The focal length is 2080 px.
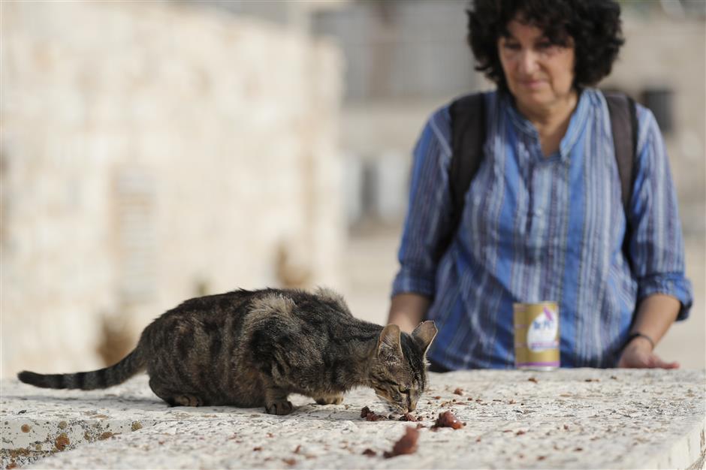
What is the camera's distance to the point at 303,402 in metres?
6.90

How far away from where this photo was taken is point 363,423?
576 centimetres

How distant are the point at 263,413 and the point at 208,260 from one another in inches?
700

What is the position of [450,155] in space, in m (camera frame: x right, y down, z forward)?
(0.37, -0.30, 7.80)

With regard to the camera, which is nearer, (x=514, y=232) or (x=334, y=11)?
(x=514, y=232)

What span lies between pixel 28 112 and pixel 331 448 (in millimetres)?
13645

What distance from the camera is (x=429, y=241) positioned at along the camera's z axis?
7.91 metres

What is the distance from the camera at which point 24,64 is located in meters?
18.4

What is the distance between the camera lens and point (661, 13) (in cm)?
4944

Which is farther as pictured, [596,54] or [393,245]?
[393,245]

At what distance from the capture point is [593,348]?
25.2ft

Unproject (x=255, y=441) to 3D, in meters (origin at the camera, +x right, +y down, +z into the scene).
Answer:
(-0.25, 0.53, 5.28)

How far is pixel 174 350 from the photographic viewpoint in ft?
22.0

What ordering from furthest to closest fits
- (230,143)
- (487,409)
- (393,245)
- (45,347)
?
1. (393,245)
2. (230,143)
3. (45,347)
4. (487,409)

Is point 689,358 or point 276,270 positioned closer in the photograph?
point 689,358

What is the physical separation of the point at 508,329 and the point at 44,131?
38.6 feet

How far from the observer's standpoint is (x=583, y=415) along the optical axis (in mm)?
5900

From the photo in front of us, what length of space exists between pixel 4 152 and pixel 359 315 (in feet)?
26.8

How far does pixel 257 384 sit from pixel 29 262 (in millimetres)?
11985

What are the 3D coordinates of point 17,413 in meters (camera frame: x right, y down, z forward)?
(-1.04, 0.55, 6.46)

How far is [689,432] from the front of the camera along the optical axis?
17.8 feet

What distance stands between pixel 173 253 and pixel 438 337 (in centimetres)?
1503

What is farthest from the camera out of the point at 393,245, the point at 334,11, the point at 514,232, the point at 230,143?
the point at 334,11
